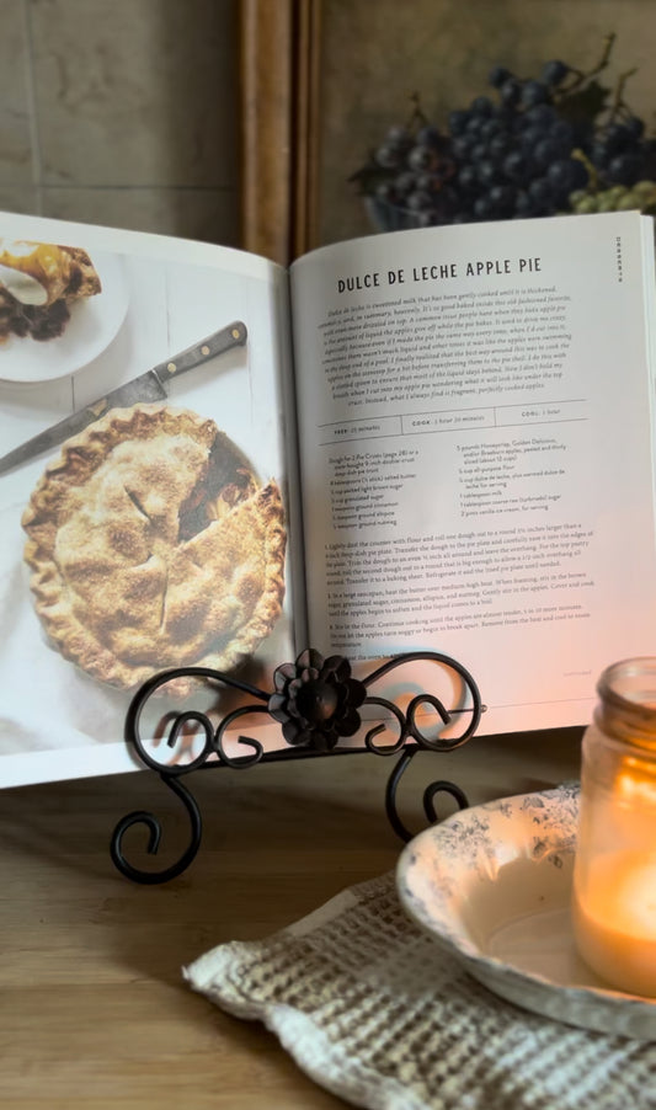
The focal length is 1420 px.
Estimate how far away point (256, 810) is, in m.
0.778
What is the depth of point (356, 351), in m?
0.736
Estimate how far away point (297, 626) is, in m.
0.752
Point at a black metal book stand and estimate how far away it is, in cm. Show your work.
Position in the image: (307, 734)
Edge pixels: (118, 822), (476, 693)
Apparent span = sqrt((476 - 118)^2 + (822 - 693)^2) = 381 px
Physical span: about 19.0 cm
Distance = focal length * physical span / apparent span = 1420 * 19.0 / 381 = 70.8 cm
